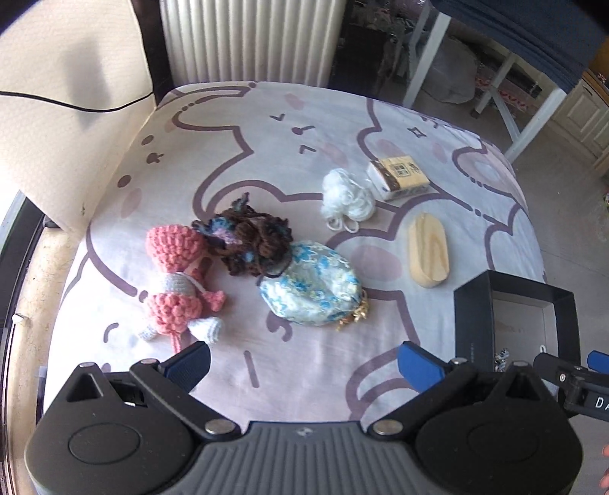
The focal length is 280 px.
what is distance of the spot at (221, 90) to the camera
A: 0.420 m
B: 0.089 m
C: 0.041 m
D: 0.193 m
A
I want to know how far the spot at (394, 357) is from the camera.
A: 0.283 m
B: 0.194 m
A
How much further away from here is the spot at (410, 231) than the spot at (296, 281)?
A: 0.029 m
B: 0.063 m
B
